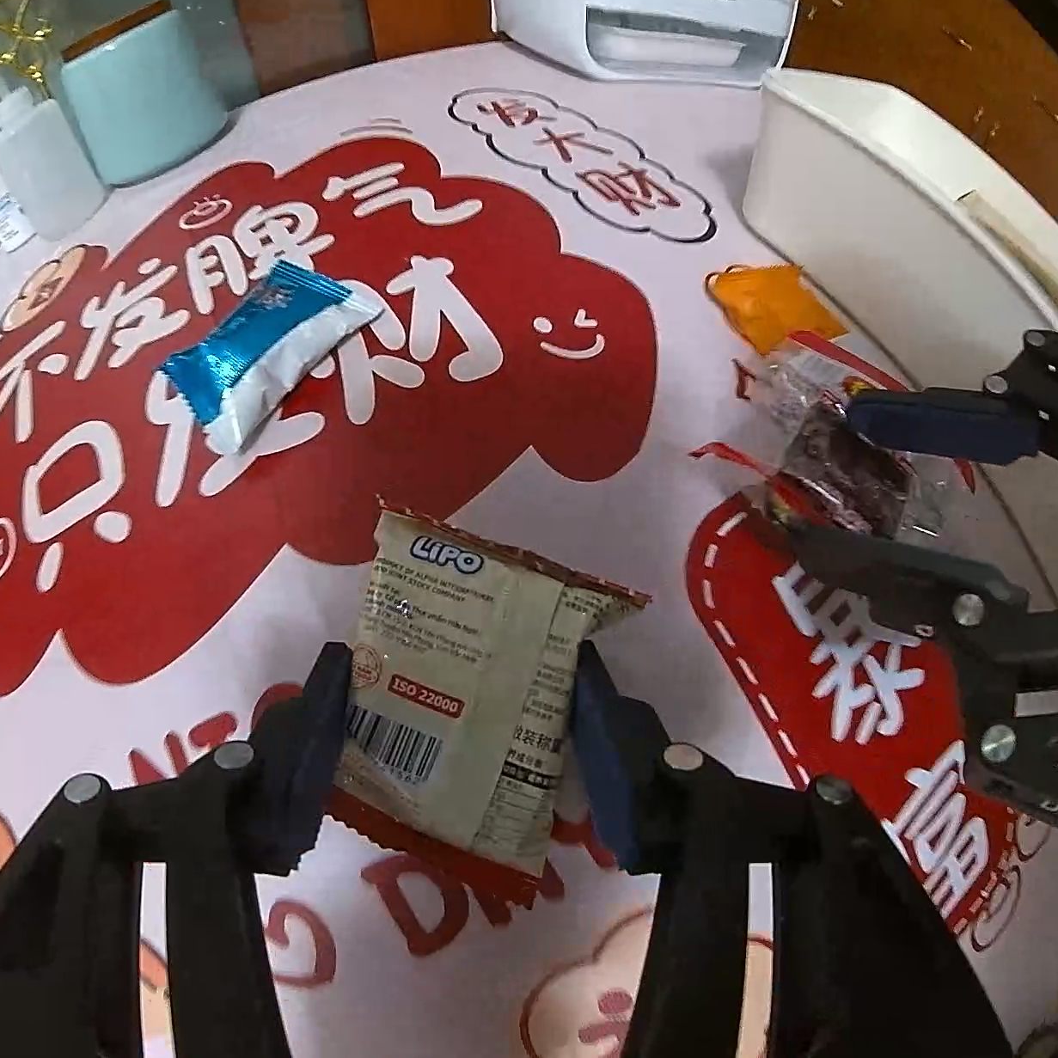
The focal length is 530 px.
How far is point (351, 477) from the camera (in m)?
0.16
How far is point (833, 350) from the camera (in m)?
0.14
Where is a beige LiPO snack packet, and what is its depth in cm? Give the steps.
Position in the image: (462, 679)
Opposite edges: (349, 645), (566, 728)
Size in pixels = √((566 − 349)² + (728 − 645)²) = 232 px
Actual size ≈ 5.0 cm
Depth = focal length × actual size ÷ size in pixels = 530 × 5.0 ÷ 232 = 11.4 cm
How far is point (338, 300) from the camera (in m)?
0.18
